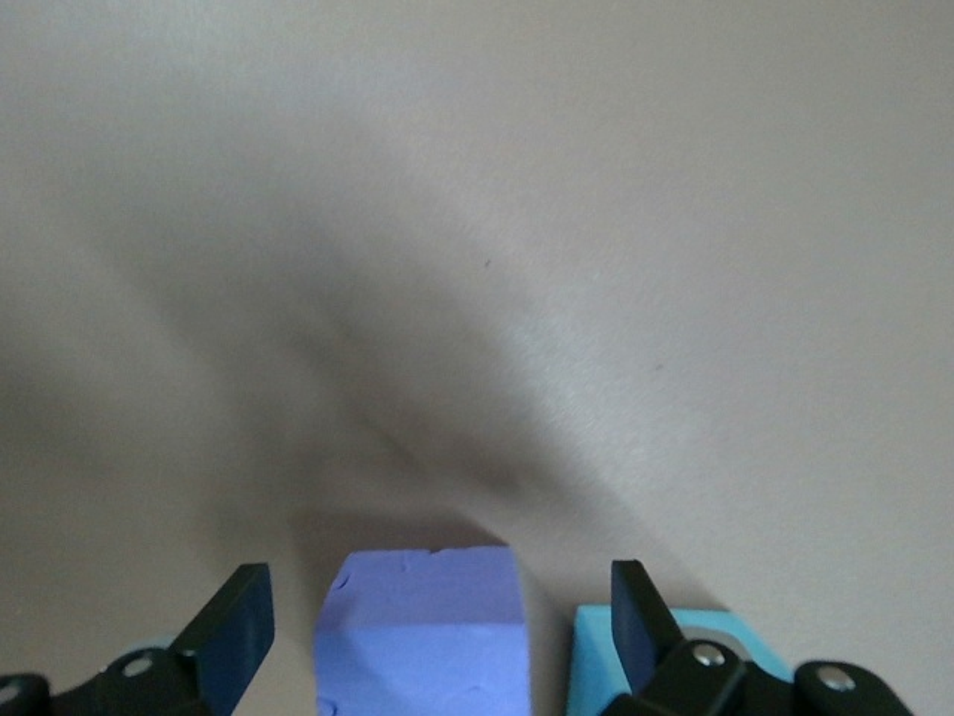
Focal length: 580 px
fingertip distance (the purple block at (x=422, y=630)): 1.7 centimetres
